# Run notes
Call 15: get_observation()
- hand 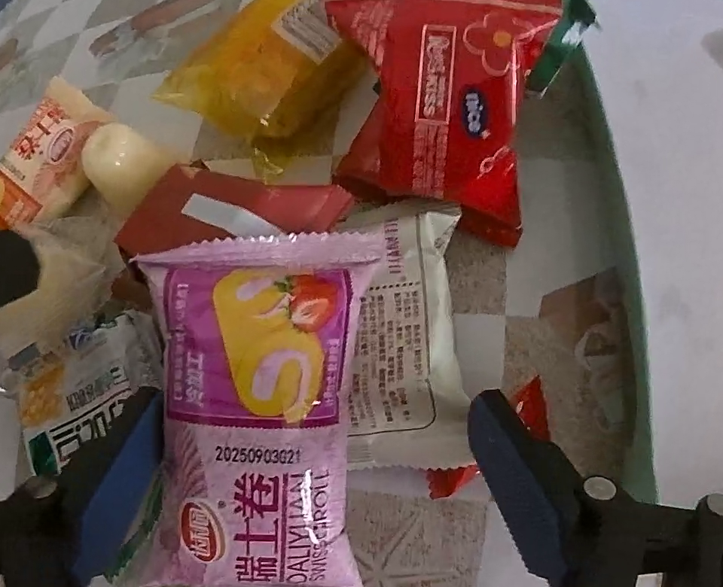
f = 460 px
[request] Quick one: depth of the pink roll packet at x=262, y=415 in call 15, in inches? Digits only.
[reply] 3.9
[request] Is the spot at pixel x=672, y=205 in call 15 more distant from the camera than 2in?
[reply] Yes.
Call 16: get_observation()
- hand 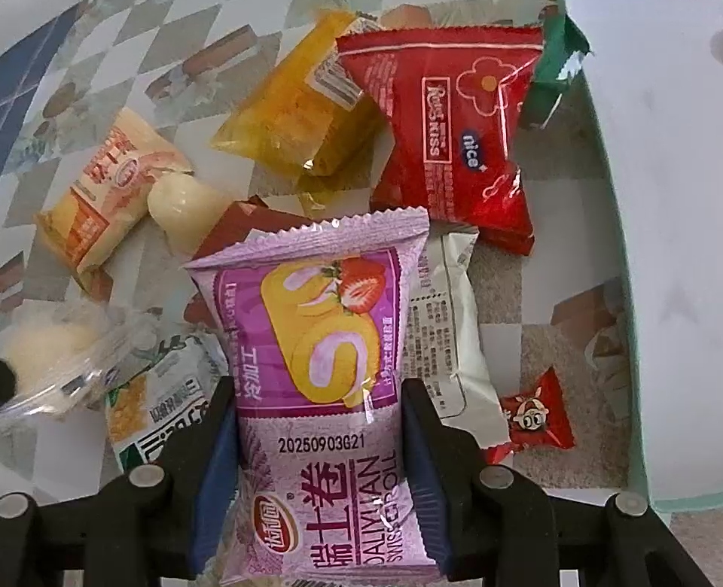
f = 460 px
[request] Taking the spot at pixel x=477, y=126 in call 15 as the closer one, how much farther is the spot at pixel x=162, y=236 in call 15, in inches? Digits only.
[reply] 1.2
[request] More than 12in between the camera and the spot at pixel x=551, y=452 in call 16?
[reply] No.
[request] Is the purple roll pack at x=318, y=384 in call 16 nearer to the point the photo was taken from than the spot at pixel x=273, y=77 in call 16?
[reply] Yes.
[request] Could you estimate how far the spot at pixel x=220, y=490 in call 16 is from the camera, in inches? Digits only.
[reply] 3.3
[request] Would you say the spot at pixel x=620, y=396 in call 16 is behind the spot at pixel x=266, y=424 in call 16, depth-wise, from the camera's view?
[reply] Yes.
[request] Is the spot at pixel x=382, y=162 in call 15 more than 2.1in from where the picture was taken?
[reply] Yes.
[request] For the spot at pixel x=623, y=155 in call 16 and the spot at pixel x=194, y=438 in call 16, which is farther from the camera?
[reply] spot at pixel x=623, y=155 in call 16
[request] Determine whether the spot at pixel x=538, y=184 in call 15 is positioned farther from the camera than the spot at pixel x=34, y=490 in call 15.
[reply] Yes.
